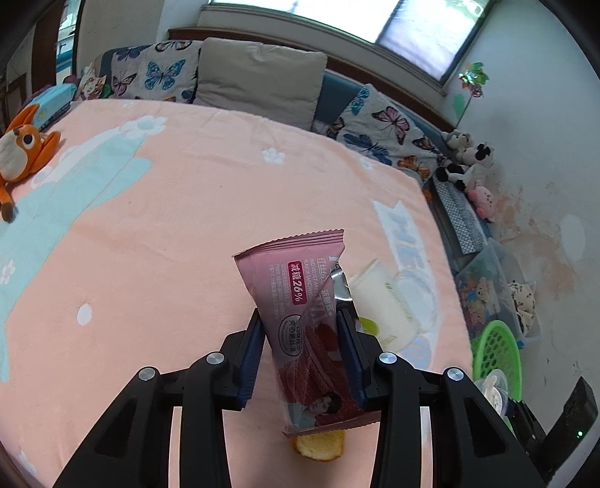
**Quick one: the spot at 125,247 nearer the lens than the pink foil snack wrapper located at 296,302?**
nope

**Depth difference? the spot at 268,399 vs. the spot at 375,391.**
102 mm

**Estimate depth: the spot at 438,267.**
351 mm

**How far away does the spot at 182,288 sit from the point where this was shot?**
195 mm

